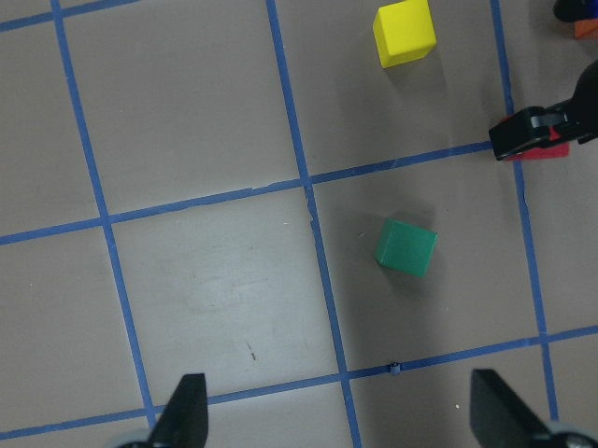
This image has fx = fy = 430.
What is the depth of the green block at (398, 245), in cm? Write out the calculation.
Physical size ≈ 5.6 cm
Endpoints: (379, 240), (431, 256)
Size in the image = √((431 − 379)² + (256 − 240)²) = 54 px
Depth = focal length × physical size ÷ size in the image = 430 × 5.6 ÷ 54 = 44.6 cm
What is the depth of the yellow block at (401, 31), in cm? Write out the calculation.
Physical size ≈ 5.7 cm
Endpoints: (375, 38), (432, 24)
Size in the image = √((432 − 375)² + (38 − 24)²) = 59 px
Depth = focal length × physical size ÷ size in the image = 430 × 5.7 ÷ 59 = 41.5 cm
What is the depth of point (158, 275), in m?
0.510
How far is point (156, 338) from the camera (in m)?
0.517
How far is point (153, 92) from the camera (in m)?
0.490
